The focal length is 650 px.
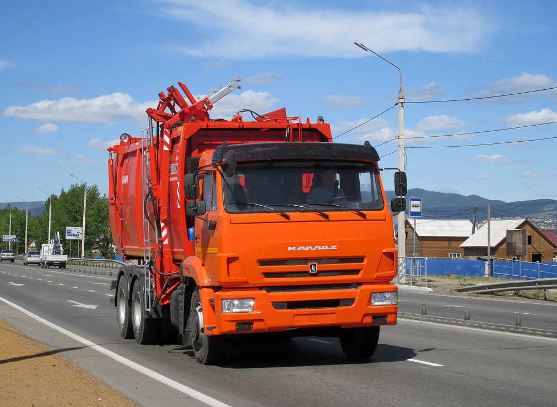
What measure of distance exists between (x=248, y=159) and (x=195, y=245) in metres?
1.65

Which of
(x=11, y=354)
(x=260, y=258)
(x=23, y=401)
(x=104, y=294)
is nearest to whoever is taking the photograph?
(x=23, y=401)

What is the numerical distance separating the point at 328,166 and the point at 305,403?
329 cm

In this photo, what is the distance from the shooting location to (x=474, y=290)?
989 inches

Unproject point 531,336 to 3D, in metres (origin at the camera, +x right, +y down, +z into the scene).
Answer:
(4.81, 2.52, 12.31)

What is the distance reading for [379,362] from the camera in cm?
929

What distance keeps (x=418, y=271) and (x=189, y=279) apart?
27.9 m

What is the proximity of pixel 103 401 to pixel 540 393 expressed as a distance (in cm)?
477

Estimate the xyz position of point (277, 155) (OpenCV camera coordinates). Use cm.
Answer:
(-1, -62, 850)

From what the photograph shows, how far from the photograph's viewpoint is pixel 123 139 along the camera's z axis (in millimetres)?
13595

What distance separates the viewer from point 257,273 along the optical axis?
8.10 meters

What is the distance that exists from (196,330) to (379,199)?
3099mm

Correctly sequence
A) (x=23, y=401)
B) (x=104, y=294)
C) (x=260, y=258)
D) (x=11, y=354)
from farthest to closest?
(x=104, y=294) > (x=11, y=354) > (x=260, y=258) > (x=23, y=401)

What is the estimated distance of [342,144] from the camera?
886 centimetres

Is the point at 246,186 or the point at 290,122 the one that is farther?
the point at 290,122

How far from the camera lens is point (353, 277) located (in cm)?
847

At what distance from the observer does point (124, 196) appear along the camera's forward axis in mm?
13455

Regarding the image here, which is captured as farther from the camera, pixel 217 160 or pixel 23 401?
pixel 217 160

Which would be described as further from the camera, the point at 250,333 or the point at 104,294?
the point at 104,294

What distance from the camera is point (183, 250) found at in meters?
9.93

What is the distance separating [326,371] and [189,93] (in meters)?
5.39

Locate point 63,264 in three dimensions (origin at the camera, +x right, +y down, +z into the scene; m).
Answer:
(-20.46, 5.78, 61.75)

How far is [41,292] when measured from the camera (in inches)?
1053
